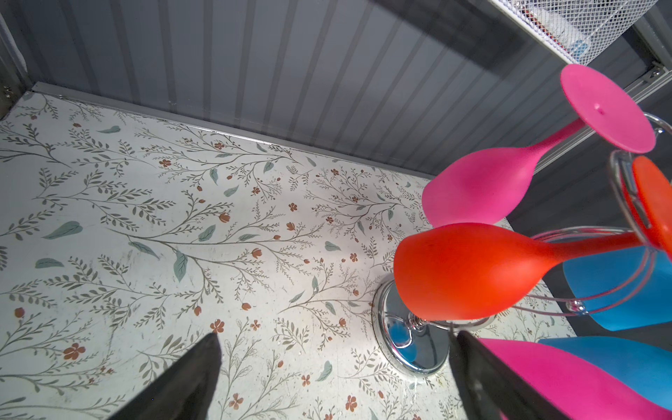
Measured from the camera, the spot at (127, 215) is three hundred seventeen millimetres away.
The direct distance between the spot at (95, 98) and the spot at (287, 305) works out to four hundred fifty-two millimetres.
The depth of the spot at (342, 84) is four hundred sixty-nine millimetres.
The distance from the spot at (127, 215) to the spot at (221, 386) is two hundred forty-two millimetres.
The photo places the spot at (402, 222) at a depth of five hundred forty-three millimetres.
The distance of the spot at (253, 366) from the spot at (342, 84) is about four hundred sixty-five millimetres.
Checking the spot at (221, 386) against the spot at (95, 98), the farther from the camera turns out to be the spot at (95, 98).
